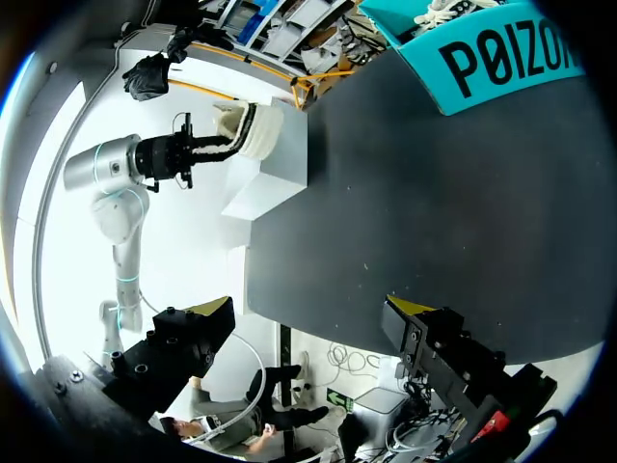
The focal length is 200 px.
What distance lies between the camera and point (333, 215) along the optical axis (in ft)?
1.436

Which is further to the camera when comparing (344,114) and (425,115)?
(344,114)

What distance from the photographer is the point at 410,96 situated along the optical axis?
0.302m

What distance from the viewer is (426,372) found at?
0.054 m

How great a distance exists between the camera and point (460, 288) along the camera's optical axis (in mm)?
207

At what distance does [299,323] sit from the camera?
1.537ft

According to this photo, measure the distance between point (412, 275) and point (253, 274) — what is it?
0.606 m

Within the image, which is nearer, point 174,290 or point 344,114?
point 344,114

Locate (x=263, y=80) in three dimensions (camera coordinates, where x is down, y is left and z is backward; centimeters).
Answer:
(-162.9, 51.1, -175.6)

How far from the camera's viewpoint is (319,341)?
143.3cm

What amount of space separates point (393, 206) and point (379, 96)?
0.265 metres

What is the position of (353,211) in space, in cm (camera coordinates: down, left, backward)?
(-3.4, -8.4, -39.2)

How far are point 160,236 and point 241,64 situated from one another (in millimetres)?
1933

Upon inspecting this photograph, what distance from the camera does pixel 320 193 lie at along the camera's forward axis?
0.488 metres

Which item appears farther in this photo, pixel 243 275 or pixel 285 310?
pixel 243 275

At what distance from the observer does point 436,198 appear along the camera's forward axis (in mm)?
257

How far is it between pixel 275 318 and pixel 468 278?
20.50 inches

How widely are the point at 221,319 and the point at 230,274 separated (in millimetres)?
1521

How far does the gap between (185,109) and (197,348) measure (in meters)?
2.183

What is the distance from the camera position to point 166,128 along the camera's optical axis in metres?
1.337

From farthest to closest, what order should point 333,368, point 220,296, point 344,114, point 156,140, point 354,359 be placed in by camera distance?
point 220,296 → point 333,368 → point 354,359 → point 344,114 → point 156,140

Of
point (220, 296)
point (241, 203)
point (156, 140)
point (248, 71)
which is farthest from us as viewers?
point (248, 71)

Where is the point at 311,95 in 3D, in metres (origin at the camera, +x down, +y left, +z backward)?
(-1.572, -0.017, -2.036)
